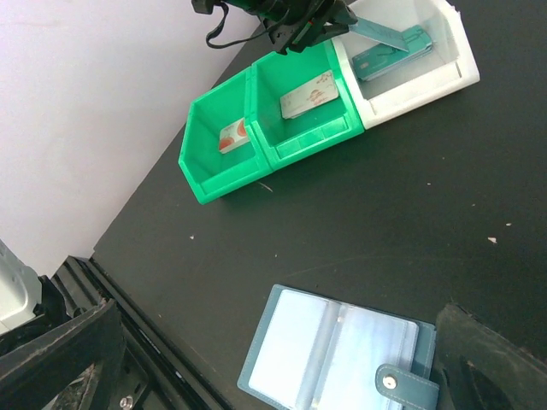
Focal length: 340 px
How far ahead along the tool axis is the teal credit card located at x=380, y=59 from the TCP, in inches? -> Roughly 16.5 in
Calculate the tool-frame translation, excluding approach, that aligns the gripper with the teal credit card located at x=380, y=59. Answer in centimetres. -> Right: 13.9 cm, up: 5.4 cm
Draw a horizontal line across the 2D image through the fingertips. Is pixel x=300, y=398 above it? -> No
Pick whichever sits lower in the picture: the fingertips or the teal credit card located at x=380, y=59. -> The fingertips
